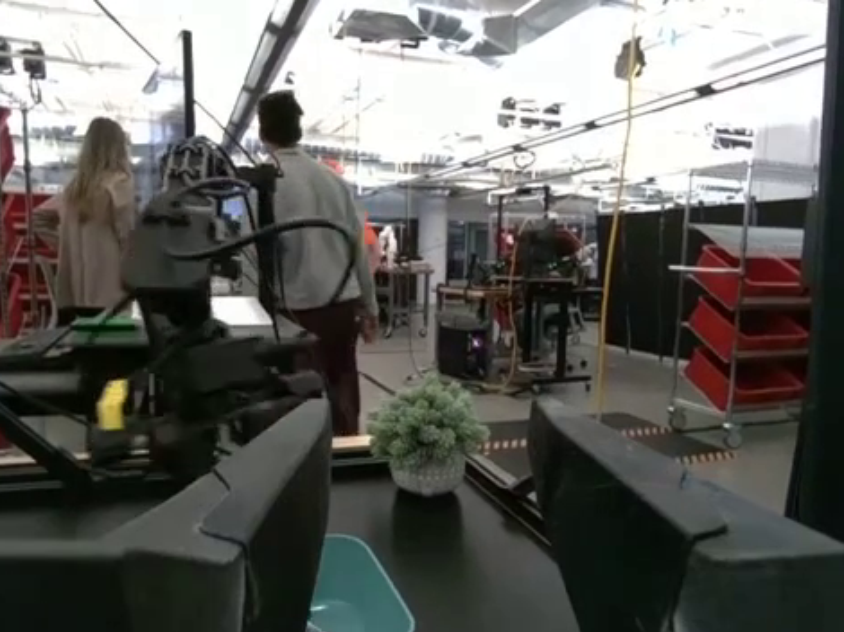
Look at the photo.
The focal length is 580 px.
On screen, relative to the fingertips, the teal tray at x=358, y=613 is lower.
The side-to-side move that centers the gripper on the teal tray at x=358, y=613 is 21 millimeters to the left.
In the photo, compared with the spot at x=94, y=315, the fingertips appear lower.
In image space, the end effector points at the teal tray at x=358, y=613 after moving down.
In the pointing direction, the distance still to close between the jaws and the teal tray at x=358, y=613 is 250 millimeters.
